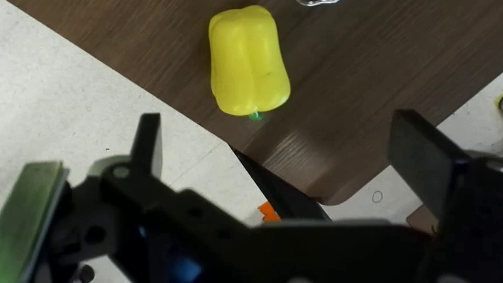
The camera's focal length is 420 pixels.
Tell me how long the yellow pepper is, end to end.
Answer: 64 mm.
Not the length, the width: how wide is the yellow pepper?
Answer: 43 mm.
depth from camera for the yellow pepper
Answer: 249 mm.
